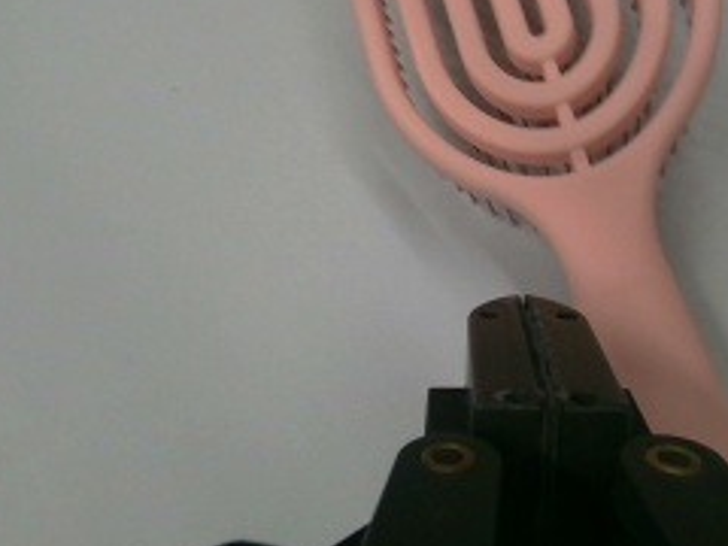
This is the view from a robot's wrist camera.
camera to the surface at <495, 380> longer than camera to the surface at <662, 50>? (Y/N)
=> N
Estimate how far from the lens the brush handle seen at <662, 347> is. [mm]
=> Depth: 108mm.
I want to know how far the surface at <295, 198> is from the camera. [mm]
=> It's roughly 175mm from the lens.
Please report the distance between the lens and the surface at <131, 523>. [mm]
=> Approximately 165mm.
How much deeper does the surface at <262, 74> sit in the image than the surface at <459, 283> in mm?
=> Just about 28mm.
